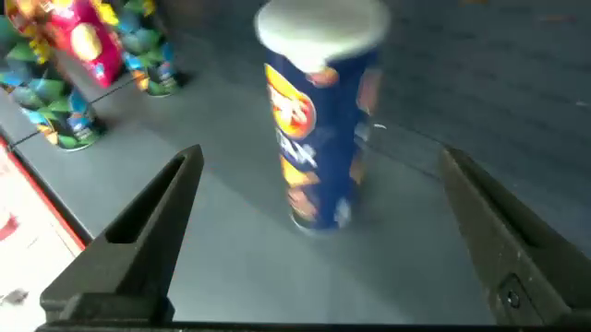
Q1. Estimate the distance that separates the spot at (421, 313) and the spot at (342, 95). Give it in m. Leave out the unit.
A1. 0.202

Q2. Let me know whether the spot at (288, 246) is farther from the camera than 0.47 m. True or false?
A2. False.

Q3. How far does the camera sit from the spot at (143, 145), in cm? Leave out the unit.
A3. 41.3

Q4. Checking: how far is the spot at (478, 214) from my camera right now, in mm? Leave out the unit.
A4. 94

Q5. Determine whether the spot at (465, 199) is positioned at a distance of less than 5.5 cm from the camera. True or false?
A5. False.

